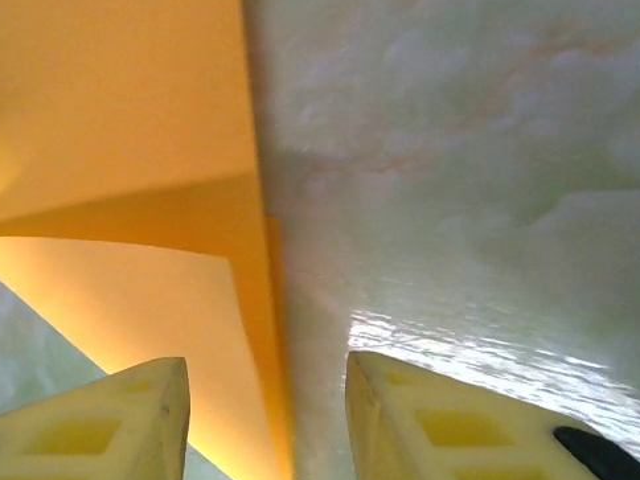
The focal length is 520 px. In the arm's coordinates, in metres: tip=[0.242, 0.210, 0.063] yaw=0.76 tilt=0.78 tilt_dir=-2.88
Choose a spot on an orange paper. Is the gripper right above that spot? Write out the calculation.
Orange paper: at (87, 8)
Where the gripper would land: (398, 304)
Offset right in the picture ≈ -0.083 m
Offset up in the picture ≈ 0.083 m
Picture right, in the arm's axes = (cos(yaw), sin(yaw)) = (cos(0.76), sin(0.76)) = (0.725, 0.689)
Picture up, in the arm's axes = (-sin(yaw), cos(yaw)) = (-0.689, 0.725)
Move = offset right × picture right + offset up × picture up = -0.083 × (0.725, 0.689) + 0.083 × (-0.689, 0.725) = (-0.117, 0.003) m
Target = tip + move = (0.242, 0.210) + (-0.117, 0.003) = (0.125, 0.213) m
Length of the move = √((-0.117)² + 0.003²) = 0.117 m
Lined up (within 0.02 m)? 0.117 ≥ 0.02, so no
